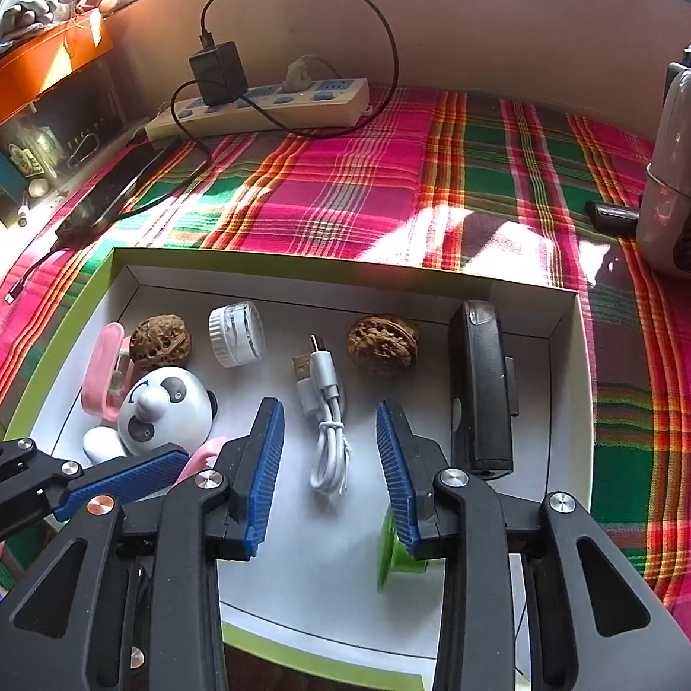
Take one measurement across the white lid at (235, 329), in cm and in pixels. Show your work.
Actual size ≈ 2.6 cm
Edges: (229, 304), (244, 364)
Size in pixels = √((244 - 229)² + (364 - 304)²) = 62 px
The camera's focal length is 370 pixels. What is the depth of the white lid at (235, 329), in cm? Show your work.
Depth = focal length · actual size / size in pixels = 370 · 2.6 / 62 = 15.5 cm
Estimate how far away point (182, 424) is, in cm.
13.9
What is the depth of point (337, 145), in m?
0.280
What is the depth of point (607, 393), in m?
0.129
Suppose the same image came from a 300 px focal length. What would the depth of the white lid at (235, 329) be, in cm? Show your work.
Depth = focal length · actual size / size in pixels = 300 · 2.6 / 62 = 12.6 cm
